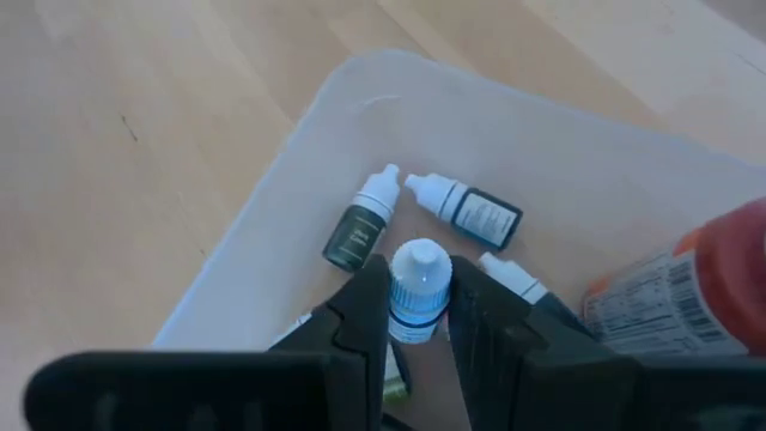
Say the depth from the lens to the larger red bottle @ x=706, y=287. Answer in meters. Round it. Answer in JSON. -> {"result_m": 0.09}
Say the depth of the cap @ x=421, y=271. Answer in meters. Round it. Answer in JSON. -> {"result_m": 0.09}
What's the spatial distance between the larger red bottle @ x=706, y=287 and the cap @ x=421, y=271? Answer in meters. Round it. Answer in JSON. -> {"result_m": 0.07}
